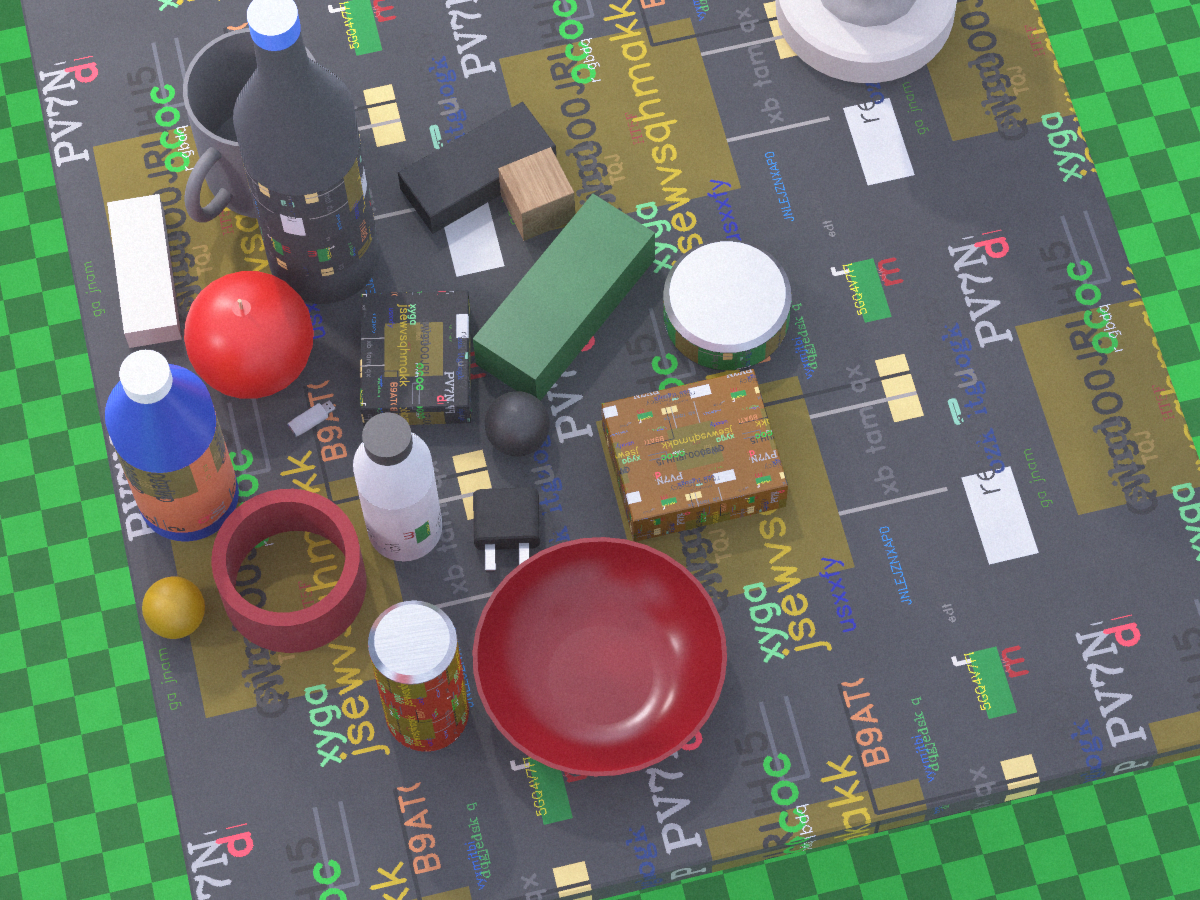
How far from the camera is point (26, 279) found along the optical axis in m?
2.73

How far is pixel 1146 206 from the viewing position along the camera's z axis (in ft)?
9.01

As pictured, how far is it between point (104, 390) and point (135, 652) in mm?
623

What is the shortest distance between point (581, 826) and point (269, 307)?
0.39 metres

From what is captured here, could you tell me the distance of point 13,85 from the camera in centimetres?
281.9

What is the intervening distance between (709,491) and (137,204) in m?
0.44

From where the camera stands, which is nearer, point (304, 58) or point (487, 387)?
point (304, 58)

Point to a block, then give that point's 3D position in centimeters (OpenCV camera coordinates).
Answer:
[564, 298], at (-2.3, -10.0, 198.0)

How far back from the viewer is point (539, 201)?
2.01m

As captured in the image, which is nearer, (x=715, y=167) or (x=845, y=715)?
(x=845, y=715)

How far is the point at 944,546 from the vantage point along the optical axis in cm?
194.4

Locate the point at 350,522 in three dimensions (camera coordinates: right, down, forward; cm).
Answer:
(-15.9, 4.6, 190.6)

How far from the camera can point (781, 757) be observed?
1887 millimetres

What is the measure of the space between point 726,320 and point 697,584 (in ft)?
0.63

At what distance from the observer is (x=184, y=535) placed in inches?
76.59

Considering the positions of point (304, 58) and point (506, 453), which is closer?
point (304, 58)

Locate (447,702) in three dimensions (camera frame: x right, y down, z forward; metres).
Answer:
(-0.093, 0.154, 1.824)

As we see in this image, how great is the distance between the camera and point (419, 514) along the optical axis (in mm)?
1888
